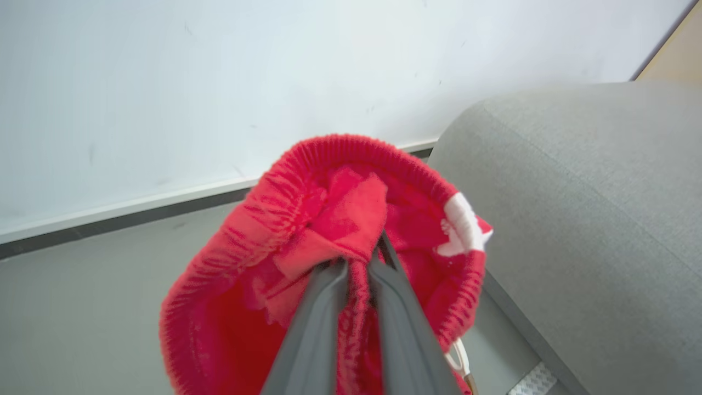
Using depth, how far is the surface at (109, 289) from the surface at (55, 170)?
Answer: 23.4 cm.
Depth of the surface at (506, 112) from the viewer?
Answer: 45.5 cm.
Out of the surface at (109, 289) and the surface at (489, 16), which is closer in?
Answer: The surface at (109, 289).
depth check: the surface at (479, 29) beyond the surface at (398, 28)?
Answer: Yes.
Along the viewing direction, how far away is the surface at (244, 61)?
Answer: 45.7 cm.
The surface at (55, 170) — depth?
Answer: 43.2 cm.
